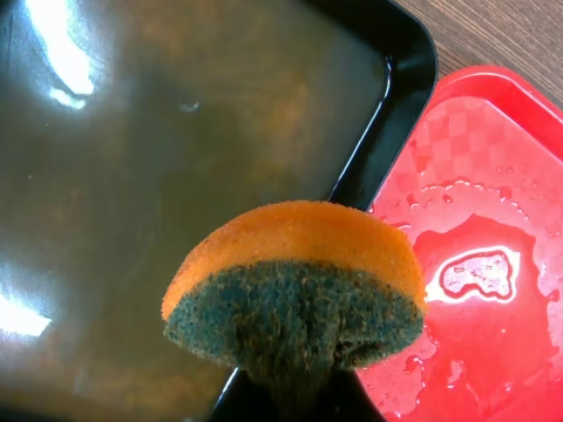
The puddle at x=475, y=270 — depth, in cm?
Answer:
Approximately 23.9 centimeters
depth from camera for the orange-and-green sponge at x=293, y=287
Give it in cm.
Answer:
Approximately 6.9 centimeters
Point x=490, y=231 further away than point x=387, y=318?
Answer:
Yes
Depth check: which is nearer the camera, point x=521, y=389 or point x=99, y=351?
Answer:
Point x=99, y=351
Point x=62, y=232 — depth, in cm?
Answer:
Approximately 18.7 centimeters
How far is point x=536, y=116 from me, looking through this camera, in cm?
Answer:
Approximately 21.5 centimeters
